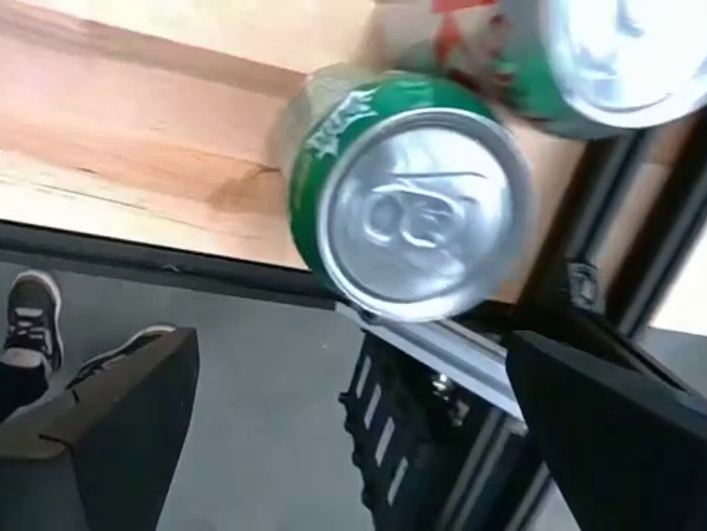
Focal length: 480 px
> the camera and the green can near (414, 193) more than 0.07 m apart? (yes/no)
yes
